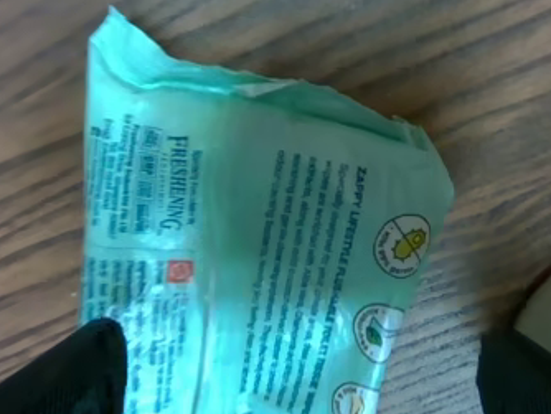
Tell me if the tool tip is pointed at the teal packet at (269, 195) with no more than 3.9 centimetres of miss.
yes

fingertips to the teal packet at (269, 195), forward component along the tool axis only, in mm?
16 millimetres from the fingertips.

